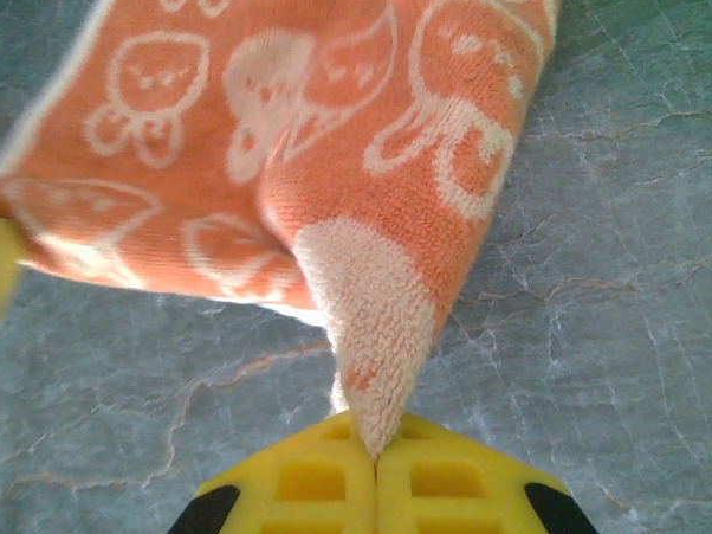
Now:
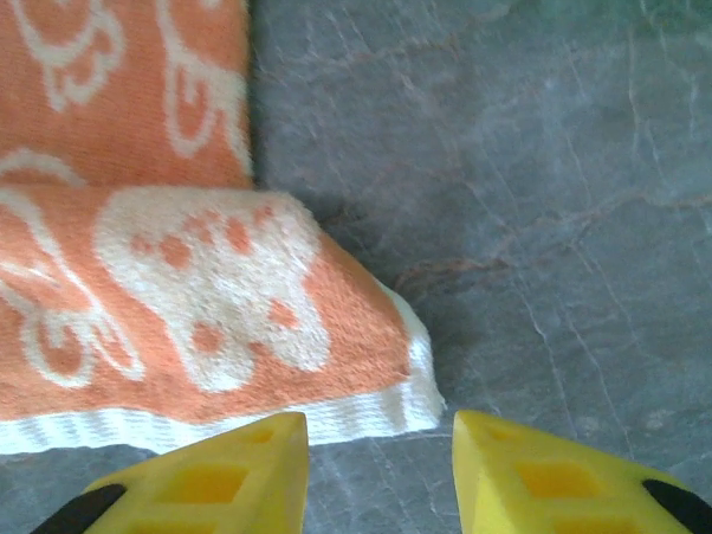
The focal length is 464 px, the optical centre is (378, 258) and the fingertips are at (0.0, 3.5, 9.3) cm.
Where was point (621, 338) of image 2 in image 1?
[711, 350]
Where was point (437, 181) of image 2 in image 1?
[592, 225]
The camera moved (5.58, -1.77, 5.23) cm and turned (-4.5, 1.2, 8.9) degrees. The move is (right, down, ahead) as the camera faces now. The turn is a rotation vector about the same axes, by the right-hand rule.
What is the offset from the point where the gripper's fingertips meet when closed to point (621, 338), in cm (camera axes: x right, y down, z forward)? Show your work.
Match in image 1: (711, 350)
Lens distortion: small
With the camera's turn undone = (711, 350) rotated by (4.5, -1.2, -8.9) degrees = (701, 261)
Shift in x = 701 - 621 = 80 px
Pixels from centre = 701 - 378 = 323 px
Depth = (focal length * move right - pixels from centre * move ahead) / shift = (464 * 5.58 - 323 * 5.23) / 80 = (2589.12 - 1689.29) / 80 = 899.83 / 80 = 11.2 cm
Right of the camera = (x - centre x) * depth / focal length = (621 - 378) * 11.2 / 464 = 5.9 cm
Down from the camera = (y - centre y) * depth / focal length = (338 - 258) * 11.2 / 464 = 1.9 cm
Offset = (right, down, depth) - fingertips = (5.9, 1.9, 11.2) - (0.0, 3.5, 9.3) = (5.9, -1.6, 1.9) cm
Is that point where the fingertips would close? no
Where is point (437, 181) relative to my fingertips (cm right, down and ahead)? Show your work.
Match in image 1: (592, 225)
Lens distortion: small
With the camera's turn undone = (592, 225) rotated by (4.5, -1.2, -8.9) degrees = (572, 157)
Shift in x = 572 - 437 = 135 px
Pixels from centre = 572 - 378 = 194 px
Depth = (focal length * move right - pixels from centre * move ahead) / shift = (464 * 5.58 - 194 * 5.23) / 135 = (2589.12 - 1014.62) / 135 = 1574.5 / 135 = 11.7 cm
Right of the camera = (x - centre x) * depth / focal length = (437 - 378) * 11.7 / 464 = 1.5 cm
Down from the camera = (y - centre y) * depth / focal length = (181 - 258) * 11.7 / 464 = -1.9 cm
Offset = (right, down, depth) - fingertips = (1.5, -1.9, 11.7) - (0.0, 3.5, 9.3) = (1.5, -5.4, 2.4) cm
Is that point where the fingertips would close? no
